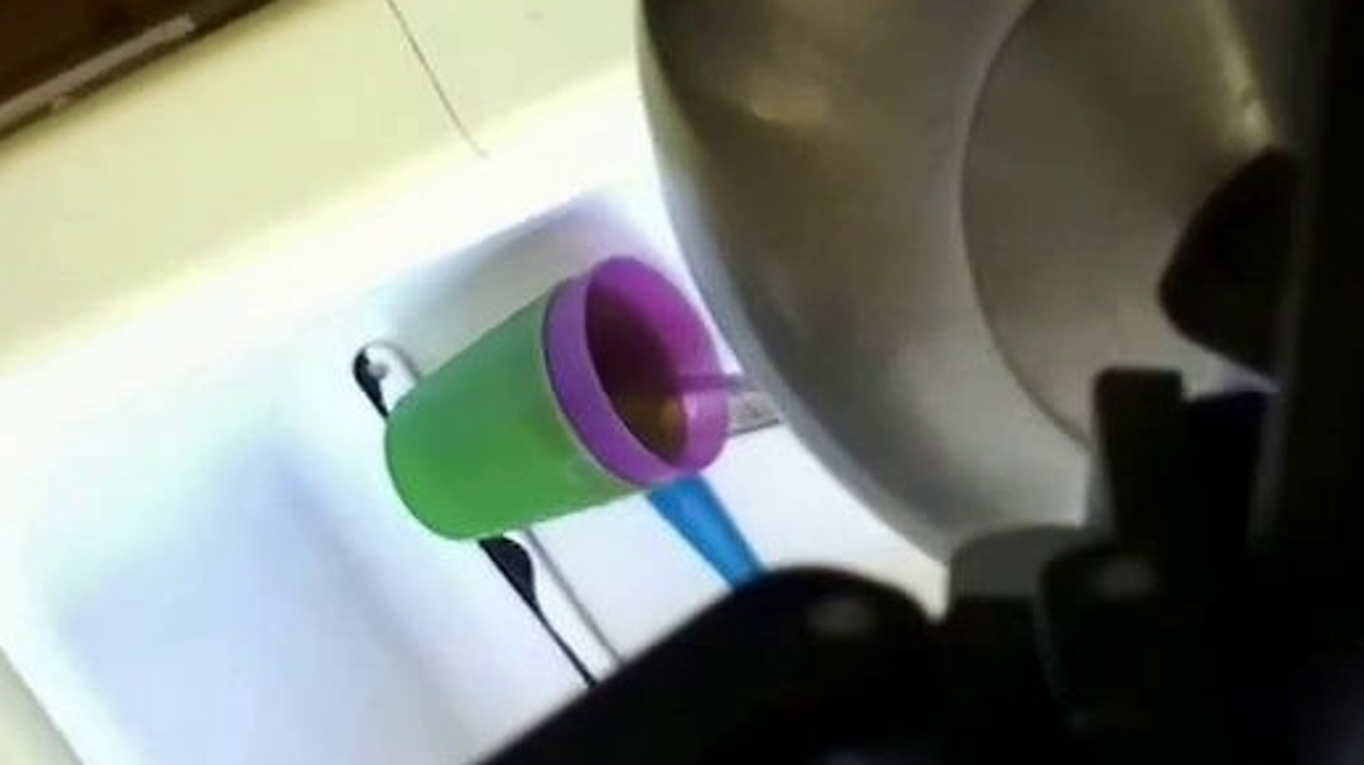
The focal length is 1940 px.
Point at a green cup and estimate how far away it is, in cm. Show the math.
Position in the image: (568, 414)
Edges: (519, 311), (584, 507)
Size in the image = sqrt((584 - 519)**2 + (507 - 311)**2) = 206 px
Actual size ~ 6.7 cm
Distance from the camera = focal length * actual size / size in the image = 1940 * 6.7 / 206 = 63.1 cm
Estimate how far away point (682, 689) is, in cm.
11.3
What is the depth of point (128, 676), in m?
0.602
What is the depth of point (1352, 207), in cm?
12.0
